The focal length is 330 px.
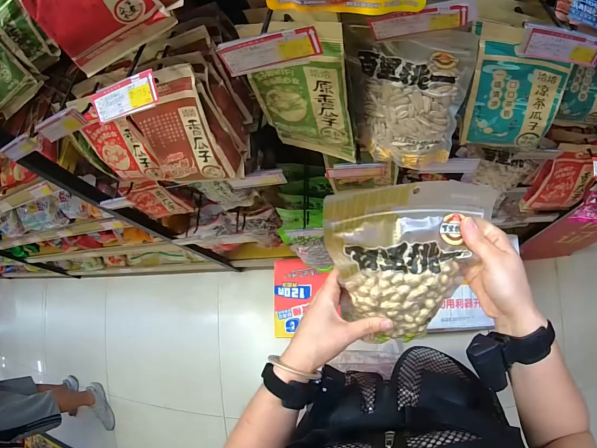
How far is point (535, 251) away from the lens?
1.021 meters

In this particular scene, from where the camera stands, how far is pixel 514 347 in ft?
0.880

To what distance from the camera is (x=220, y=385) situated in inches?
53.00

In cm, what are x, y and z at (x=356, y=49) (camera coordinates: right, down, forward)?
(6.5, -23.0, 38.7)

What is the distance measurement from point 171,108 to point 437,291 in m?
0.401

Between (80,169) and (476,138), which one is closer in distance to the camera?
(476,138)

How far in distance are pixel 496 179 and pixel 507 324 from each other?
17.84 inches

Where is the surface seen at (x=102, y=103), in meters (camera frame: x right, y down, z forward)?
(-0.233, -0.138, 0.316)

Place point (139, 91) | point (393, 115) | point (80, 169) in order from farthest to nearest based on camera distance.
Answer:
point (80, 169) > point (393, 115) > point (139, 91)

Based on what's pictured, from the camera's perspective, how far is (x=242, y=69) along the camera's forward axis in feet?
0.989

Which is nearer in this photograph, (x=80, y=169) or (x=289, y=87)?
(x=289, y=87)

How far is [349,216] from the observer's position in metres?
0.303

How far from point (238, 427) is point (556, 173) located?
2.412ft

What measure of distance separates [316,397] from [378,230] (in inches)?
8.57

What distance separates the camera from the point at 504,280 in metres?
0.272

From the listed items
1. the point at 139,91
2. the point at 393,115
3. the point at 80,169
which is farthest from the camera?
the point at 80,169

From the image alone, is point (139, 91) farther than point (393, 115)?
No

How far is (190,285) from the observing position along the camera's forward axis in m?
1.523

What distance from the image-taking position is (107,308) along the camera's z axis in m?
1.553

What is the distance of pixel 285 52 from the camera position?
0.280 m

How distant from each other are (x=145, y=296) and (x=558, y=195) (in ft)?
5.685

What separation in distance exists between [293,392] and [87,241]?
1.072m

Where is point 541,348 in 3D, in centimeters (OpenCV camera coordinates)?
(23.9, 12.5, 25.0)
